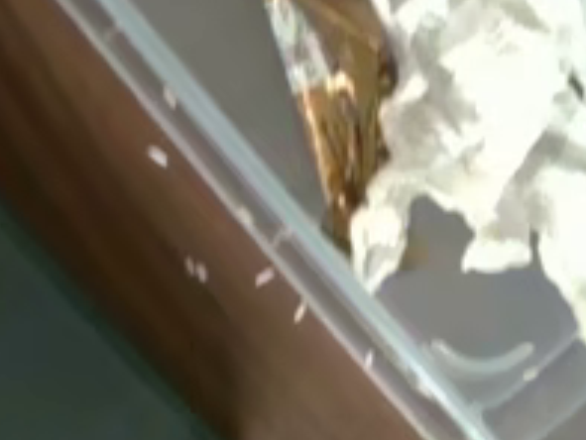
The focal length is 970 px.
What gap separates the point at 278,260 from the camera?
1.078 ft

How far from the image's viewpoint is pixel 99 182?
314 millimetres

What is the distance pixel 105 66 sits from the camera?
1.019ft

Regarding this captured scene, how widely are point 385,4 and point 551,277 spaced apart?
11.6cm

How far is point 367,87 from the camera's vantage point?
0.298 meters

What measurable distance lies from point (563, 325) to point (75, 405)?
173 millimetres

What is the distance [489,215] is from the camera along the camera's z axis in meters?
0.312

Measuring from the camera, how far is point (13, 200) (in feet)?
1.014

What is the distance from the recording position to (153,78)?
31.3 centimetres

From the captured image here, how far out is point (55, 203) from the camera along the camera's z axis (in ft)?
1.023

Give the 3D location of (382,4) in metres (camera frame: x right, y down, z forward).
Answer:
(0.028, -0.067, 0.297)

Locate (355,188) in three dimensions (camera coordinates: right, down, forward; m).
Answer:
(0.020, -0.010, 0.303)

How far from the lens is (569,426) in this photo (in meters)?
0.343

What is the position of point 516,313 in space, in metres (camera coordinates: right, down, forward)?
(0.081, 0.034, 0.346)
